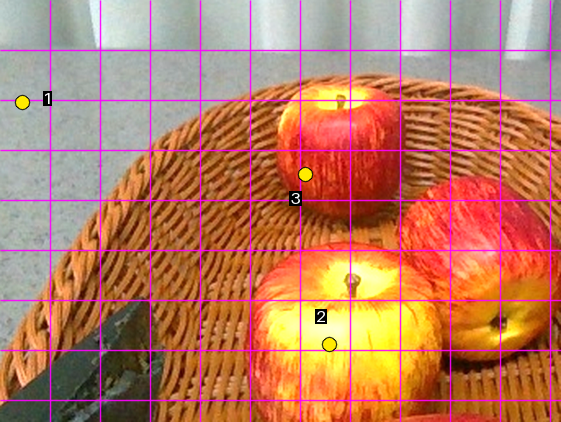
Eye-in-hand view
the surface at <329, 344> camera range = 20.8 cm.
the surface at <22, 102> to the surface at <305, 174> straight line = 32.0 cm.
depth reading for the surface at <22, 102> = 55.4 cm.
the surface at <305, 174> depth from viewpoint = 33.4 cm.
